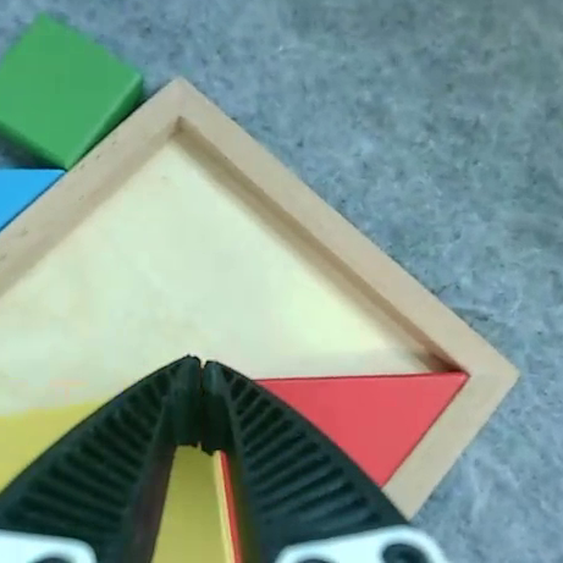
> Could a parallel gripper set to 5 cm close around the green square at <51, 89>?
yes
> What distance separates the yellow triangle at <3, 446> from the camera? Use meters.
0.124 m
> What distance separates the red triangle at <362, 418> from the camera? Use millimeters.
131 mm
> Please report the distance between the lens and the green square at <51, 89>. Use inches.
5.8 in
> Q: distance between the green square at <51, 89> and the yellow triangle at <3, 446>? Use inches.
3.5 in
